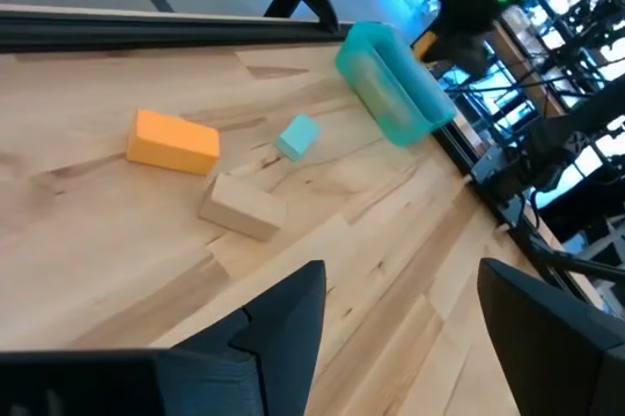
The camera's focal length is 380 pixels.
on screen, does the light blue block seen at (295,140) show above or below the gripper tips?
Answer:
Above.
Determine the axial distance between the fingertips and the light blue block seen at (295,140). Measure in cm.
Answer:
Roughly 30.4 centimeters.
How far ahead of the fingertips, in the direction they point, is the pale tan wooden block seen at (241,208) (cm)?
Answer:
Roughly 18.3 centimeters.
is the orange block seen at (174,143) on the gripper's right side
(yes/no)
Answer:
No.
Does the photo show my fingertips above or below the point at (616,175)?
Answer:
Below.
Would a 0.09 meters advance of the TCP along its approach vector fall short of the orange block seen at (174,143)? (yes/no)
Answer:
Yes.
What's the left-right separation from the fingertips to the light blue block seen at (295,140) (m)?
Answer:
0.087 meters to the left.
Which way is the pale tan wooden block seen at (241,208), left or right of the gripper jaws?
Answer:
Left.
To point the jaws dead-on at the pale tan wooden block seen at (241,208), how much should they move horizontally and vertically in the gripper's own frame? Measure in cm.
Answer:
11.0 centimeters to the left and 4.3 centimeters down.
